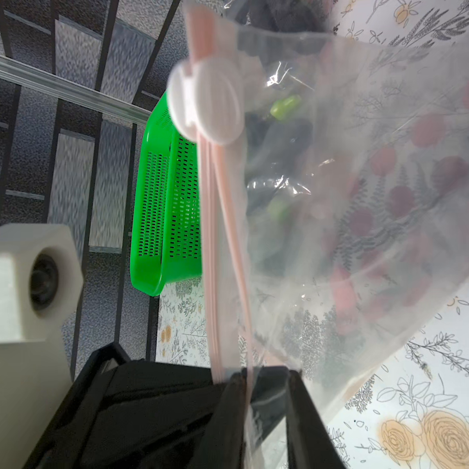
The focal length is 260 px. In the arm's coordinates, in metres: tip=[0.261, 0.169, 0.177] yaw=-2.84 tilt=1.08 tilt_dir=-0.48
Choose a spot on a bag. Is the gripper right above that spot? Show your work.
Bag: at (379, 160)
Spot straight below the gripper: (446, 343)
Gap right in the image ≈ -0.022 m
Gap up in the image ≈ 0.135 m
Image right, in the arm's axes = (cos(yaw), sin(yaw)) = (cos(-2.84), sin(-2.84)) = (-0.955, -0.297)
Image up, in the arm's axes = (-sin(yaw), cos(yaw)) = (0.297, -0.955)
Move = gap right × image right + gap up × image up = -0.022 × (-0.955, -0.297) + 0.135 × (0.297, -0.955) = (0.061, -0.122) m
Target = tip + move = (0.261, 0.169) + (0.061, -0.122) = (0.322, 0.047) m
Length of the move = √(0.061² + (-0.122)²) = 0.136 m
Lined up (within 0.02 m)? 0.136 ≥ 0.02, so no
